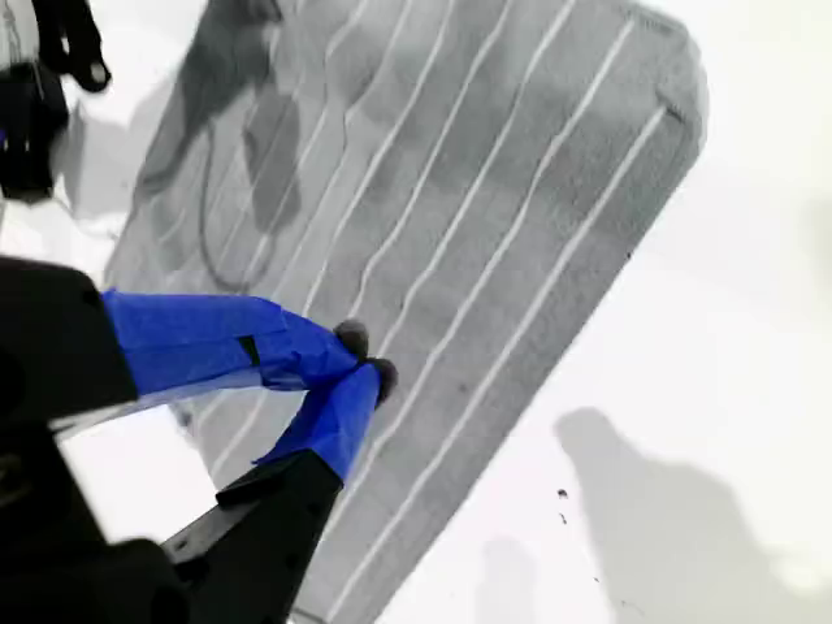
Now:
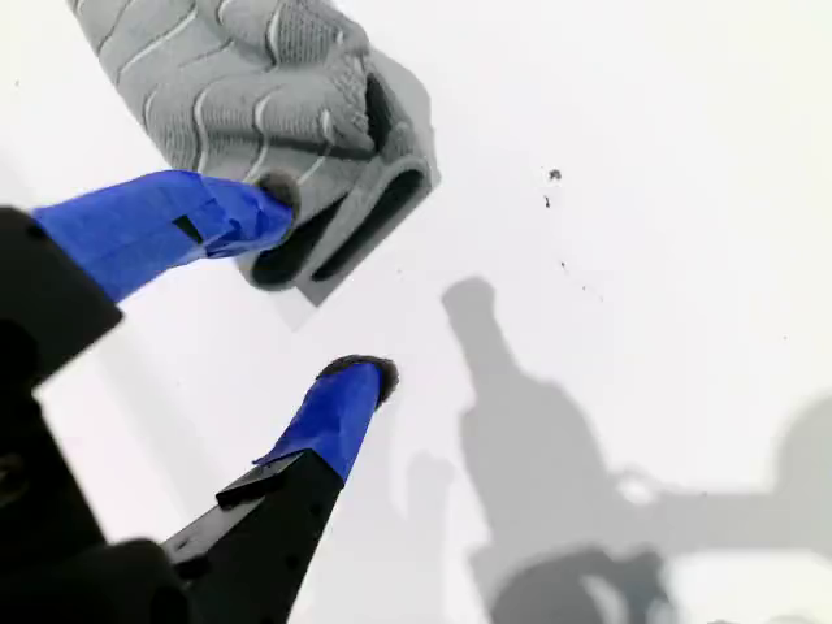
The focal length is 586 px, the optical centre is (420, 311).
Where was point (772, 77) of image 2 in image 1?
[739, 406]
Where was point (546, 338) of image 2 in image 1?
out of view
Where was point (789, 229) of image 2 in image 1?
[799, 541]
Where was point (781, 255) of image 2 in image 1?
[801, 566]
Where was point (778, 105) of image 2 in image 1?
[752, 430]
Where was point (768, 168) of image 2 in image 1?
[762, 485]
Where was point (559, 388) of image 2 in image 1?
out of view
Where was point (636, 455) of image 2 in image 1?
out of view
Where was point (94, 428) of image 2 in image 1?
out of view
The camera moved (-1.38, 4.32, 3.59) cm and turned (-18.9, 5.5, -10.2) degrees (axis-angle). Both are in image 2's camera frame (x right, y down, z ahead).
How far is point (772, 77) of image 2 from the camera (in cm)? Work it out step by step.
Same point in image 1: (739, 406)
Lens distortion: small
Without the rotation = (739, 406) rotated by (18.9, -5.5, 10.2) degrees = (662, 259)
Shift in y = 259 - 77 = 182 px
Pixels from centre = 259 - 311 = -52 px
Depth = (focal length * move down - pixels from centre * move ahead) / shift = (586 * 4.32 - (-52) * 3.59) / 182 = (2531.52 - (-186.68)) / 182 = 2718.2 / 182 = 14.9 cm
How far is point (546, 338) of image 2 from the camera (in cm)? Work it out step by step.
Same point in image 1: out of view, so can't triangulate
Depth by eye: about 18.7 cm
